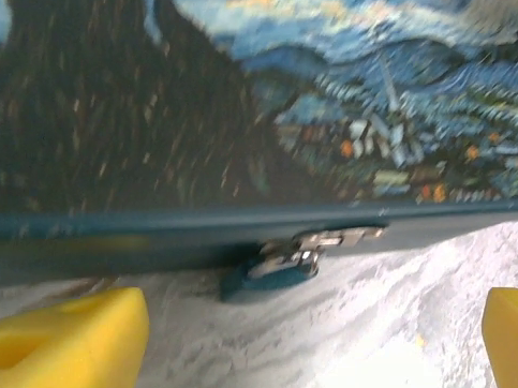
The painted box at (283, 57) remains still. In the picture, must the silver latch at (324, 239) travel down or up to get to it? up
Will moving the gripper forward by 0.9 centimeters undershoot the painted box at (283, 57) at the fingertips? yes
